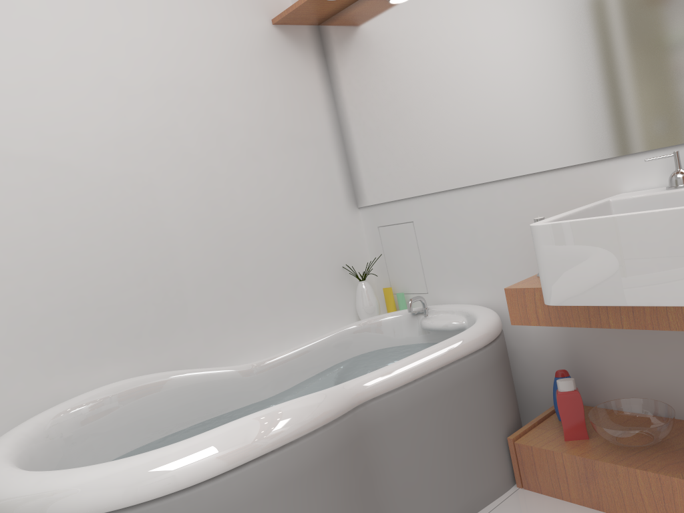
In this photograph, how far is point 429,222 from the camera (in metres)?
2.57

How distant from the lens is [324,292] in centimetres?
274

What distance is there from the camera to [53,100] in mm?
2069

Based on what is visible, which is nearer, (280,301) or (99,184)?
(99,184)

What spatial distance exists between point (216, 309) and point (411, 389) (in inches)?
37.5

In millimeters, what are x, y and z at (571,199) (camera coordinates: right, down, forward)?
(790, -197, 2040)

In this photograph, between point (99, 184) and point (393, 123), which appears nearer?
point (99, 184)

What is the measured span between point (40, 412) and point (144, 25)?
1468 millimetres

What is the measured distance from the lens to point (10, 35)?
2.00 m

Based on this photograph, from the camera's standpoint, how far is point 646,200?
67.5 inches

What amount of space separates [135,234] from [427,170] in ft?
3.94

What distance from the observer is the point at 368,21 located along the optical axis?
2.56m

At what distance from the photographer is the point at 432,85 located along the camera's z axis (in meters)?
2.38

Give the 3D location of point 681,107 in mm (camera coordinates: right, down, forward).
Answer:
(979, -430, 1707)

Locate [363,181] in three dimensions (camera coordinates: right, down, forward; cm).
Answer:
(10, -36, 282)

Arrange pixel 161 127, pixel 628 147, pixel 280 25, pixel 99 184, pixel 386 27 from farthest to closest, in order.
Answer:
pixel 280 25, pixel 386 27, pixel 161 127, pixel 99 184, pixel 628 147

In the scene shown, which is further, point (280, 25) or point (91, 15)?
point (280, 25)

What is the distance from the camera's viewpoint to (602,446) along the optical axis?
1856 millimetres

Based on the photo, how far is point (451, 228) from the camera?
248 cm

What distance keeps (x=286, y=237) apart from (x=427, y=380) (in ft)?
3.44

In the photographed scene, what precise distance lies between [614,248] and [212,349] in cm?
157

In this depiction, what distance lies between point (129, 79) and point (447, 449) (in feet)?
5.74

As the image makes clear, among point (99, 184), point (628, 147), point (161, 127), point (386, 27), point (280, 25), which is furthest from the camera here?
point (280, 25)
